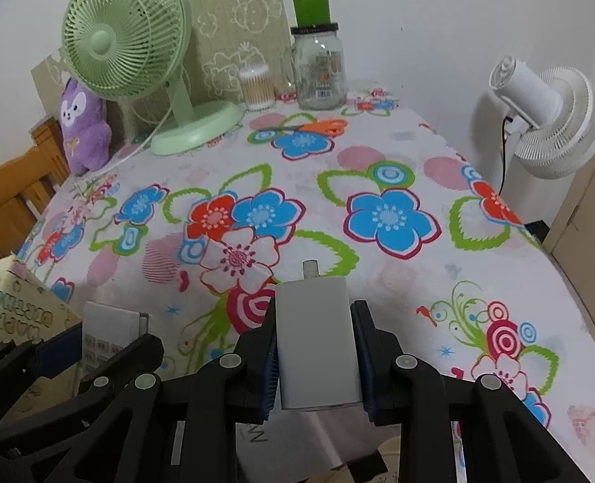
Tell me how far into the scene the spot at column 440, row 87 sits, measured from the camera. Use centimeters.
51.5 cm.
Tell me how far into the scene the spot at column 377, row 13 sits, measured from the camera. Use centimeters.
39.6 cm.
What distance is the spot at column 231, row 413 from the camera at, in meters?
0.066 m.
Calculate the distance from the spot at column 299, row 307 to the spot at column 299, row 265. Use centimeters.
11.4 cm.
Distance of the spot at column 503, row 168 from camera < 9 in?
No.
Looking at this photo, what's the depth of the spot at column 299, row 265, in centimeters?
20.9 cm.
